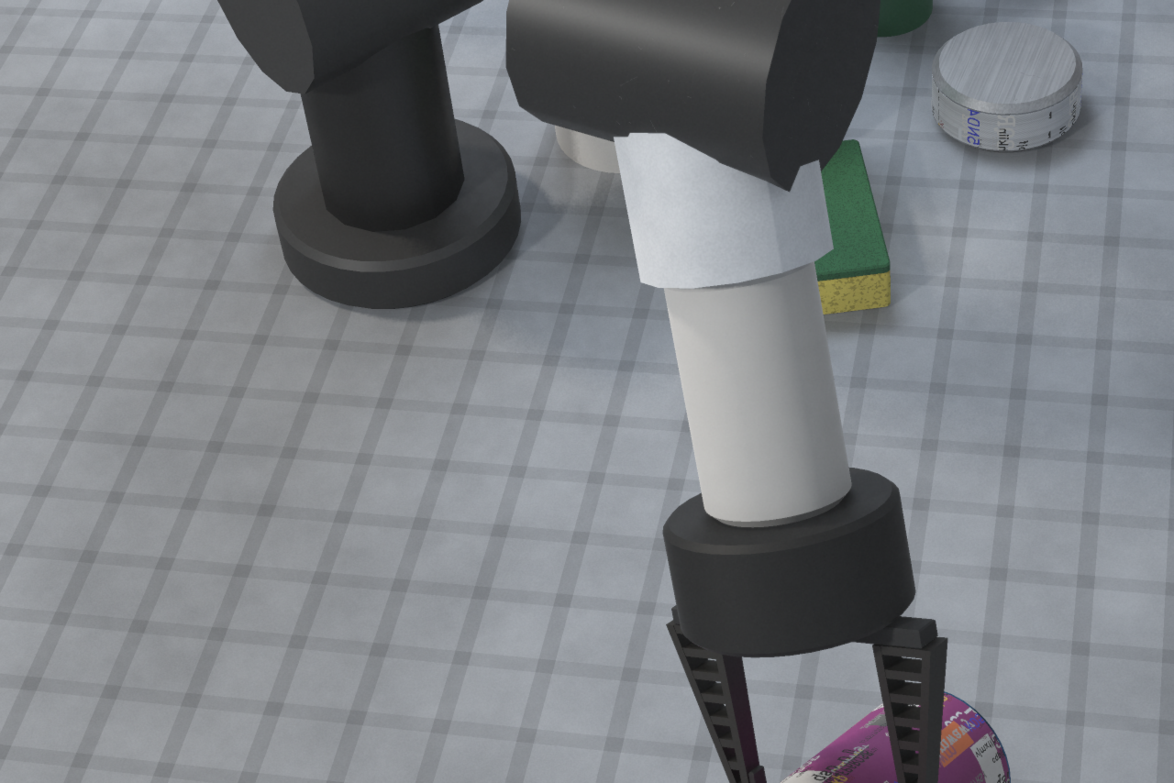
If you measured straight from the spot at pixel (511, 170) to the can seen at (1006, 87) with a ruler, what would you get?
0.283 m
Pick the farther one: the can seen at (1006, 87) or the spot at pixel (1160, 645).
The can seen at (1006, 87)
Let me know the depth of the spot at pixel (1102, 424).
1.228 m
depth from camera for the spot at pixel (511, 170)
1.366 m
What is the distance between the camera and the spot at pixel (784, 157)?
0.683 m
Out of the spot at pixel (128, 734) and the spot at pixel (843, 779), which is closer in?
The spot at pixel (843, 779)
